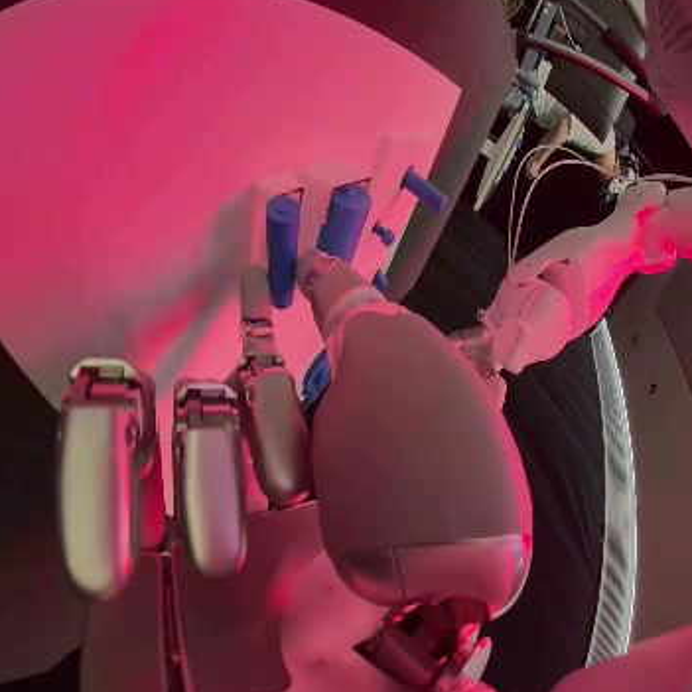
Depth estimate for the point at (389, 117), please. 16 centimeters.
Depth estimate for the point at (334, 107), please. 12 centimeters.
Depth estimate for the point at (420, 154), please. 24 centimeters.
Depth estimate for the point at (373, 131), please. 16 centimeters.
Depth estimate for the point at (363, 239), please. 24 centimeters.
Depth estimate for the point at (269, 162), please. 11 centimeters.
